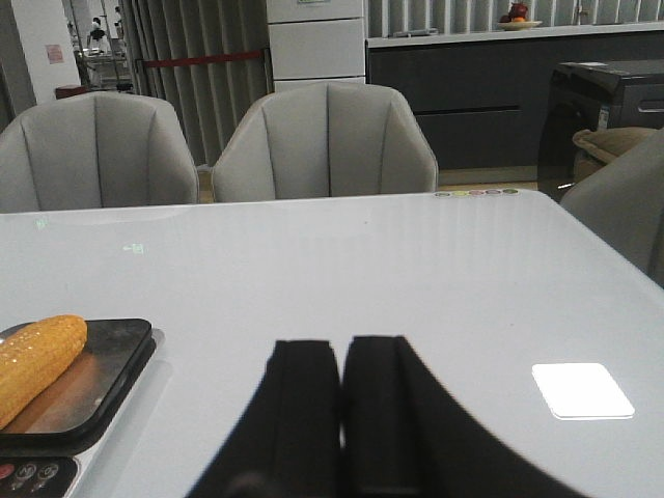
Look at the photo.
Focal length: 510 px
For this image, determine the depth of the spot at pixel x=337, y=461.

Roughly 3.0 inches from the viewpoint.

How far back from the lens is the spot at pixel x=122, y=230?

About 31.7 inches from the camera.

whats closer to the camera the spot at pixel x=620, y=99 or the spot at pixel x=304, y=225

The spot at pixel x=304, y=225 is nearer the lens.

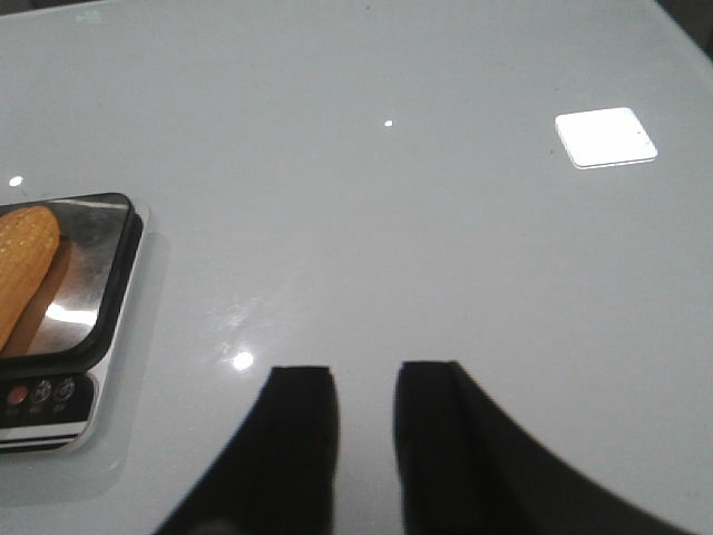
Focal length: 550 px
For this image, determine the depth of the spot at pixel x=18, y=145.

Roughly 21.5 inches from the viewpoint.

How far back from the lens is the spot at pixel x=487, y=165?

About 17.7 inches from the camera.

whats closer to the camera the spot at pixel x=386, y=18 or the spot at pixel x=202, y=260

The spot at pixel x=202, y=260 is nearer the lens.

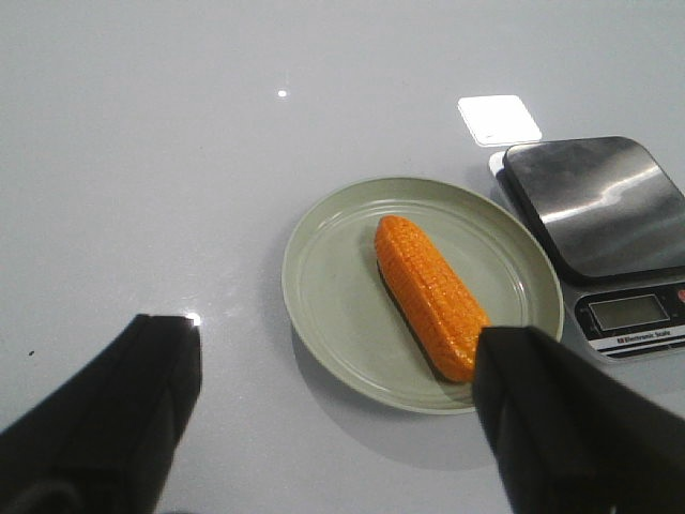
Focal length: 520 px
For this image, determine the depth of the spot at pixel x=237, y=245.

Roughly 16.3 inches from the viewpoint.

How far back from the lens is the spot at pixel x=262, y=353?

About 14.0 inches from the camera.

whats closer to the camera the spot at pixel x=417, y=404 or the spot at pixel x=282, y=157

The spot at pixel x=417, y=404 is nearer the lens.

